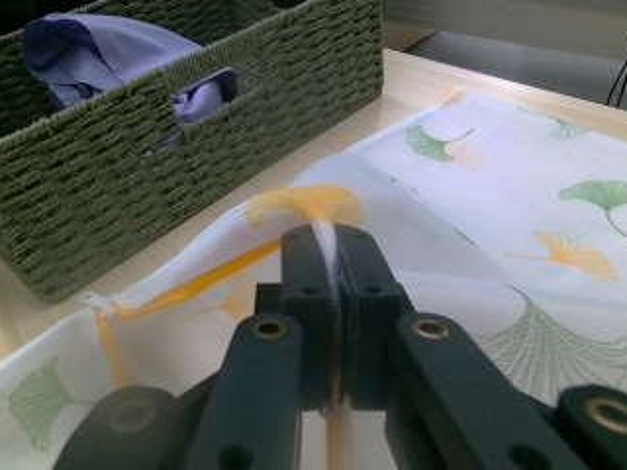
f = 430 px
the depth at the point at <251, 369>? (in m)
0.061 m or so.
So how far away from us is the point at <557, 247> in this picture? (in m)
0.287 m, roughly.
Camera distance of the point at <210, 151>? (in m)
That's 0.337 m.
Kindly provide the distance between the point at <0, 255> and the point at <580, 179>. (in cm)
It's about 41.2 cm.
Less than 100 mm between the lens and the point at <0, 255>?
no
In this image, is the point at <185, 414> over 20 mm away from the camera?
yes
